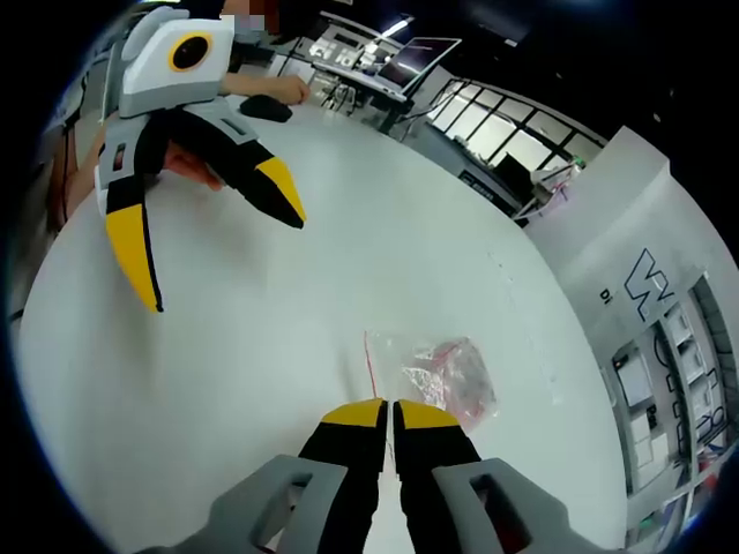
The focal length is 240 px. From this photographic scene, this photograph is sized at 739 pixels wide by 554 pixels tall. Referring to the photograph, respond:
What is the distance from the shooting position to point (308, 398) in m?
0.133

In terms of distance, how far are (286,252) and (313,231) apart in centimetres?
4.3

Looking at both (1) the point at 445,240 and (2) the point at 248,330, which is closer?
(2) the point at 248,330

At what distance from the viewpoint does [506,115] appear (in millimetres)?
3533

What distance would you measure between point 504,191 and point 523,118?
103.84 inches

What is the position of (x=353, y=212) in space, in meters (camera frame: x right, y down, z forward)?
(-0.036, -0.090, 0.280)

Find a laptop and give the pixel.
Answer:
(416, 58)

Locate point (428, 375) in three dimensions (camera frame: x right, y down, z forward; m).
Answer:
(0.037, 0.071, 0.189)

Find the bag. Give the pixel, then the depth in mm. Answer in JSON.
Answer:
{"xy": [433, 375], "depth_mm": 191}

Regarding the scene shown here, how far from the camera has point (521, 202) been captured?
8.680 feet

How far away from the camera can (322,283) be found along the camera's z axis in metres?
0.193

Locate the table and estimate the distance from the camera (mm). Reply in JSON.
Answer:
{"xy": [346, 231], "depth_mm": 250}

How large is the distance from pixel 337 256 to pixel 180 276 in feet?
0.452

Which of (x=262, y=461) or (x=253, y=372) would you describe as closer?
(x=262, y=461)

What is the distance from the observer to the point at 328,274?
202 mm

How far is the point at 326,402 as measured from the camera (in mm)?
137

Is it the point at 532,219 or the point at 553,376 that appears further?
the point at 532,219

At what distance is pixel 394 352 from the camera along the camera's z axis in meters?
0.191

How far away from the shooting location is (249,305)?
14.6 centimetres

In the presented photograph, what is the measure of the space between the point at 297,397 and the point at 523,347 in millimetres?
330
